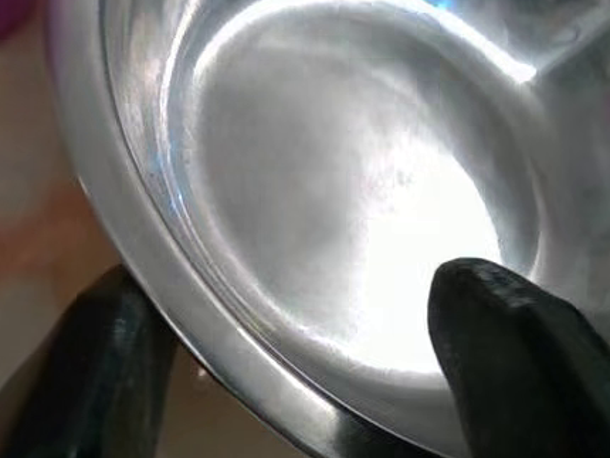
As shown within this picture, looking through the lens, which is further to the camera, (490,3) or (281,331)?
(490,3)

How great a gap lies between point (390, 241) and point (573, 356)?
3.14 inches

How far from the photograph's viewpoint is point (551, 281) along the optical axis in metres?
0.17

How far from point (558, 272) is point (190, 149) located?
11.1 centimetres

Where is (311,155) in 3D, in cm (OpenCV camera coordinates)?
(0.1, -1.9, 14.8)

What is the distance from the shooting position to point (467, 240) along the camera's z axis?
0.524 feet

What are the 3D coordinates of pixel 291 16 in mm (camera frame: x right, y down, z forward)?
(-4, -59, 161)

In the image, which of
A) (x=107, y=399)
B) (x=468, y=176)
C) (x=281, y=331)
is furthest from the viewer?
(x=468, y=176)

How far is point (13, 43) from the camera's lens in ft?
0.42

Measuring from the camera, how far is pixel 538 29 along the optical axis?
0.596 feet

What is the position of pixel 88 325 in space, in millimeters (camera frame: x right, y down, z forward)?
(-26, 12, 67)

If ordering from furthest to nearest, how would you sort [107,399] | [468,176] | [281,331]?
[468,176]
[281,331]
[107,399]

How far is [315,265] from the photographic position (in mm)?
135

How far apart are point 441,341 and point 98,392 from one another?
60 mm

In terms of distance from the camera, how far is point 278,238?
13.4 cm

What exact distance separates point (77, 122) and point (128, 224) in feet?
0.06

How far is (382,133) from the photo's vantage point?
0.16 m

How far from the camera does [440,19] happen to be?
181 mm

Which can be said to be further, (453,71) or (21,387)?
(453,71)

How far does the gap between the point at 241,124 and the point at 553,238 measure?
0.10 meters

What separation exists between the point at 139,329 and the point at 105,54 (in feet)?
0.15

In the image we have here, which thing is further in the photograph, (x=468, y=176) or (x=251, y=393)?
(x=468, y=176)

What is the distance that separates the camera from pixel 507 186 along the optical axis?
6.92 inches
